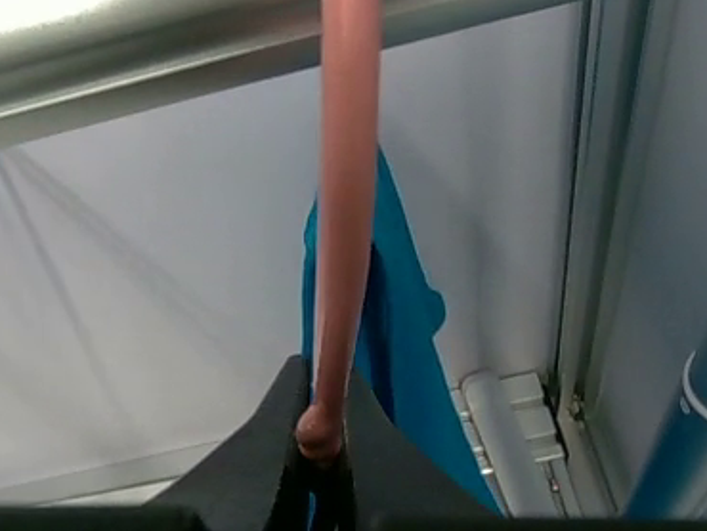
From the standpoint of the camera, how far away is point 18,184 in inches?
13.50

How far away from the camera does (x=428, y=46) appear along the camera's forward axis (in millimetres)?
319

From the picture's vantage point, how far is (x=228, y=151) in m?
0.348

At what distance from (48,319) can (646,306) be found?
33.8 centimetres

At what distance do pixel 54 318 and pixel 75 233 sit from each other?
77 mm

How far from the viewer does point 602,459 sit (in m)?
0.547

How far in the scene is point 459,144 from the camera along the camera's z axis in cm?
36.8

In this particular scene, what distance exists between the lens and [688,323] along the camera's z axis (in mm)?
361

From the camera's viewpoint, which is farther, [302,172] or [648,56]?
[302,172]

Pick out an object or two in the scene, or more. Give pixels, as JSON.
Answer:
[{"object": "thin pink hanger", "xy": [346, 104]}]

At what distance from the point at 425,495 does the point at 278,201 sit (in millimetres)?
308

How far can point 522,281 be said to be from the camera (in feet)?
1.562

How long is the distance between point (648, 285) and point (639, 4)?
0.161m

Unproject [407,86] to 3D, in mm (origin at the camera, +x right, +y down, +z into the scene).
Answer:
(24, -79, 335)

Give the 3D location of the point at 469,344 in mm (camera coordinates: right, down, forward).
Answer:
(82, 57, 534)

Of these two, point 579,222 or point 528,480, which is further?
point 528,480

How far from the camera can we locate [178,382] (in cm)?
50.4

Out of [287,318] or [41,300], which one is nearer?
[41,300]
